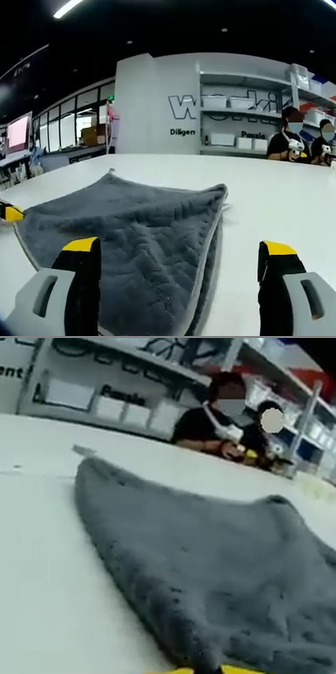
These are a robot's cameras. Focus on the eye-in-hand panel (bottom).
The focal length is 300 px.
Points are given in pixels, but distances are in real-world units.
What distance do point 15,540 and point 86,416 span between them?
2.15 m

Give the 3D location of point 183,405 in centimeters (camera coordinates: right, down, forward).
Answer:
(13.8, -104.1, 295.1)

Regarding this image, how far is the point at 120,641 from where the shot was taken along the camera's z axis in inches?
5.55

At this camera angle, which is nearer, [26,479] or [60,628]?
[60,628]

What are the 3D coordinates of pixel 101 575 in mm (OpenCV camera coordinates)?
(-46, 46, 193)

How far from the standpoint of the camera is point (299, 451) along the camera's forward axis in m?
4.35

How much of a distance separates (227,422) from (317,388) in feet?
7.55

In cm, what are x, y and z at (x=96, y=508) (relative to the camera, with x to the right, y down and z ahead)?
(-6.4, 0.2, 26.4)

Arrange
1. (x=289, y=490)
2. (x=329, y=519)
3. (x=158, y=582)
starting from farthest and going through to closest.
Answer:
1. (x=289, y=490)
2. (x=329, y=519)
3. (x=158, y=582)

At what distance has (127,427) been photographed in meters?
2.39

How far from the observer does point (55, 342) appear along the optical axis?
2101 millimetres

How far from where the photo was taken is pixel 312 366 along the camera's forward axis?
13.097 feet

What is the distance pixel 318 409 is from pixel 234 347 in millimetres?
2264

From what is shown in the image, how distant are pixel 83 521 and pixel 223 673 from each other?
20.2cm

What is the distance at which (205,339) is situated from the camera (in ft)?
9.36

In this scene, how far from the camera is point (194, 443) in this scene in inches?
60.68

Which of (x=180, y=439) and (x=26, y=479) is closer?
(x=26, y=479)

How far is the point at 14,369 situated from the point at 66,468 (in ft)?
7.38

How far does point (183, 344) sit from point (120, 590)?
312.2 cm

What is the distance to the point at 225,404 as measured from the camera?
1691mm

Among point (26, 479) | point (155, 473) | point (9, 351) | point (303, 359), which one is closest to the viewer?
point (26, 479)

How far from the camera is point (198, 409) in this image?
1.69 m

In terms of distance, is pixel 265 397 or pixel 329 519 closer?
pixel 329 519
